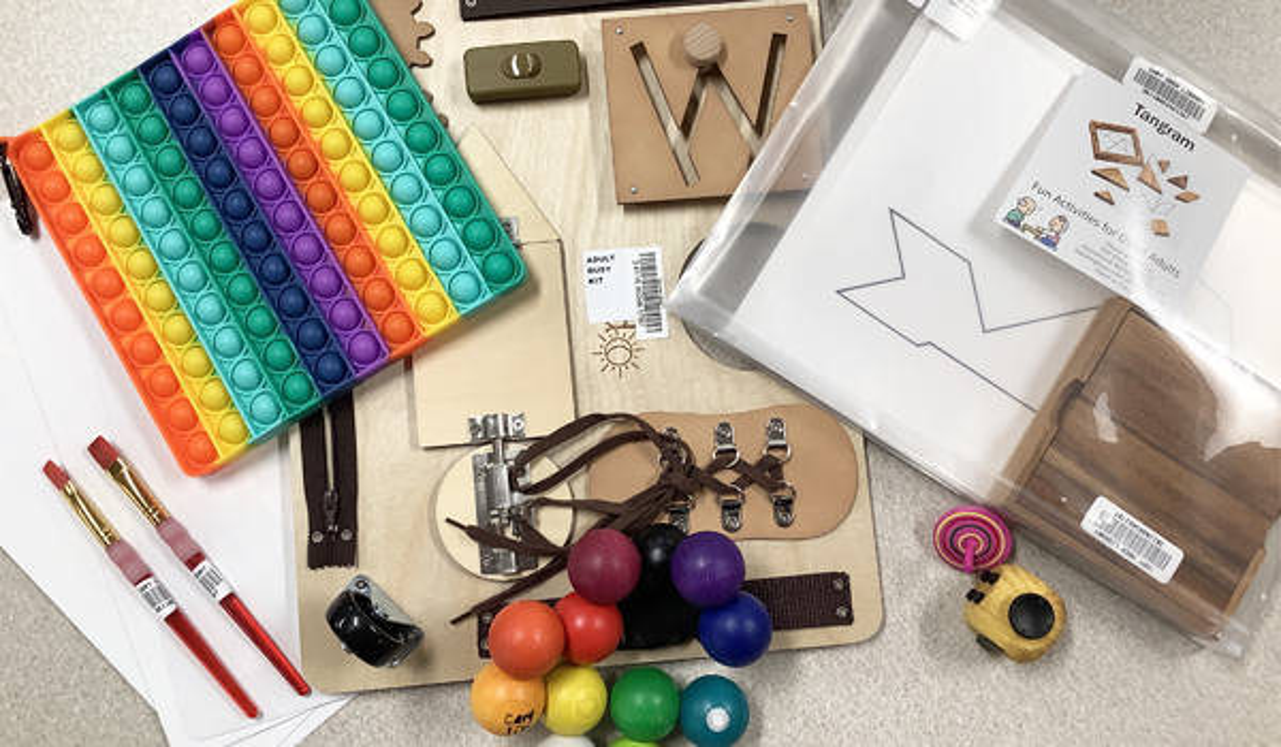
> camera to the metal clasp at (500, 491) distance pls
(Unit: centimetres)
65.1
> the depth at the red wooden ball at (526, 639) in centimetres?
58.5
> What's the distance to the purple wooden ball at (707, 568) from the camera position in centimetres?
58.7
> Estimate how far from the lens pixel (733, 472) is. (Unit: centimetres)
65.5
